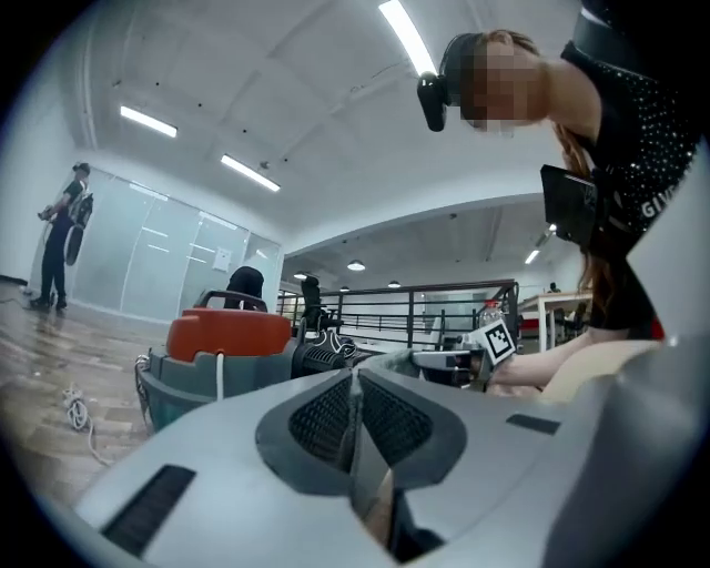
| depth of the spot at <433, 222> | 4.6m |
| more distant of the spot at <492, 188> / the spot at <286, 251> | The spot at <286, 251> |
| measured depth of the vacuum cleaner at <221, 344> | 0.2m |
| farther item, the spot at <290, 150> vs the spot at <450, 178> | The spot at <290, 150> |
| the spot at <450, 178>–the vacuum cleaner at <221, 344> distance | 3.2m |
| line length the spot at <286, 251> to the spot at <350, 205> | 2.2m |
| lens-to-spot at <348, 199> distance | 3.4m |
| estimated depth of the spot at <350, 205> | 3.4m |
